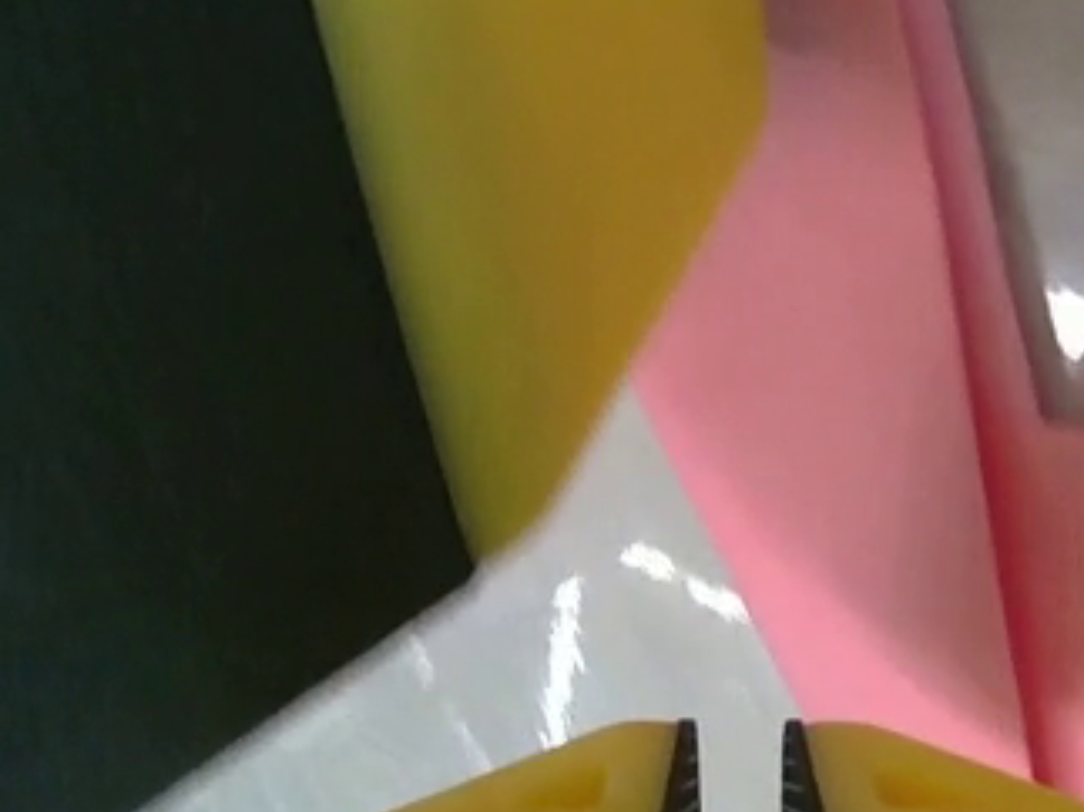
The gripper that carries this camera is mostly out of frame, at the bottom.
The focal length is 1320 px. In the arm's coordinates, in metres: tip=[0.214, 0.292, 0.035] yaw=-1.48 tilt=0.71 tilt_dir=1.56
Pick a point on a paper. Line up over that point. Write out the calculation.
Paper: pixel (837, 323)
Spot straight below the gripper: (939, 616)
Error right in the image ~ -0.010 m
Error up in the image ~ 0.024 m
Image right, in the arm's axes = (cos(yaw), sin(yaw)) = (cos(-1.48), sin(-1.48)) = (0.091, -0.996)
Image up, in the arm's axes = (-sin(yaw), cos(yaw)) = (0.996, 0.091)
Move = error right * image right + error up * image up = -0.010 * (0.091, -0.996) + 0.024 * (0.996, 0.091) = (0.023, 0.012) m
New position = tip + move = (0.214, 0.292) + (0.023, 0.012) = (0.237, 0.304) m
Distance to move = sqrt(0.023**2 + 0.012**2) = 0.026 m
Lined up already (within 0.02 m)? 0.026 >= 0.02, so no
